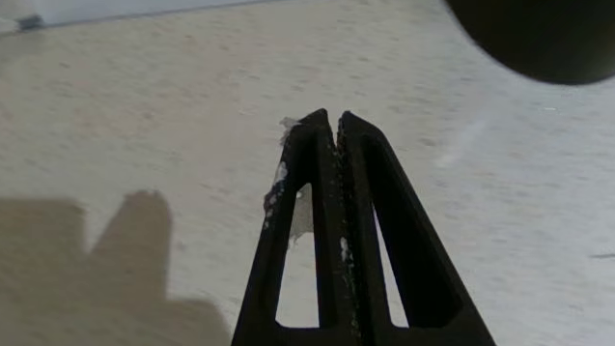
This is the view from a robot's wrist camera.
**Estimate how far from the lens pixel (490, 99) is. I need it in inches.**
13.4

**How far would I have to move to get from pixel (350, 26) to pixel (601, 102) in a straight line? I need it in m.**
0.143

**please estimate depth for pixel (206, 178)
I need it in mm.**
307

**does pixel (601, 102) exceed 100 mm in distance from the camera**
Yes

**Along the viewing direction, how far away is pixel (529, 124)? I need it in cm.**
33.8

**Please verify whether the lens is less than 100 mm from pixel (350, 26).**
No

